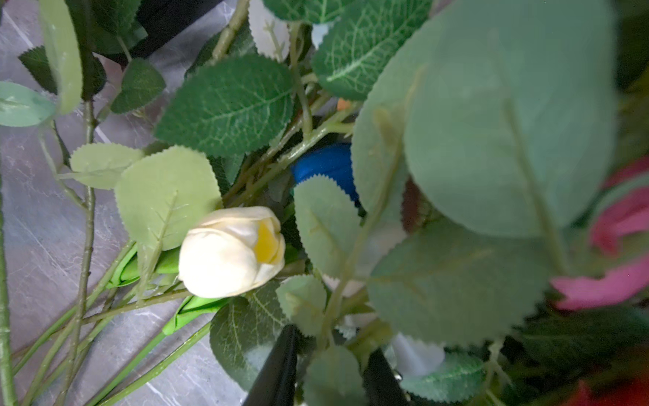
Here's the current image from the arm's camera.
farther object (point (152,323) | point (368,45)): point (152,323)
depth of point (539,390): 9 cm
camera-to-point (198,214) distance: 12 cm
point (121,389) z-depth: 20 cm
